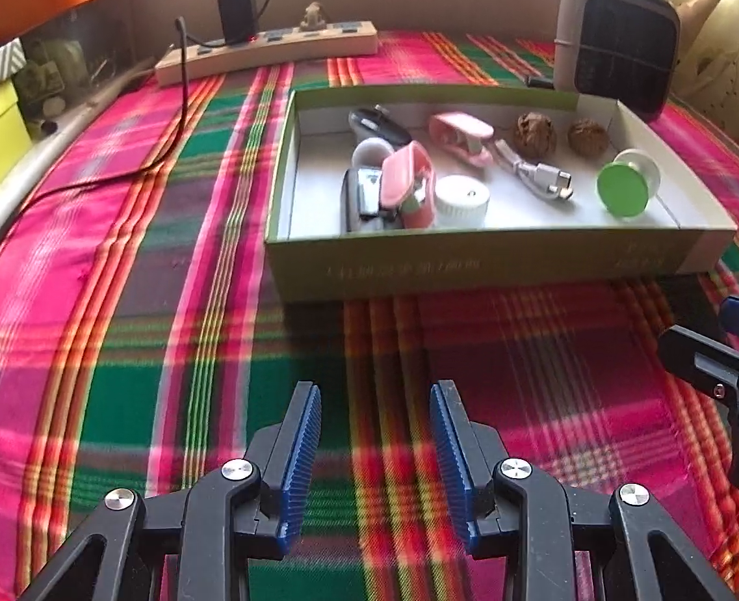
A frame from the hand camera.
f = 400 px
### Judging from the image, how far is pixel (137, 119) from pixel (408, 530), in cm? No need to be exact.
39 centimetres.

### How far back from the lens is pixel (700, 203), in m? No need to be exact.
0.17 metres.

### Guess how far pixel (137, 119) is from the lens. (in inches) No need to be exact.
12 inches.

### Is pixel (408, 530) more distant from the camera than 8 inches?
No.

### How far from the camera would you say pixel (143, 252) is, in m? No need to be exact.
0.19 metres.

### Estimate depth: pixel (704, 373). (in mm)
96 millimetres.

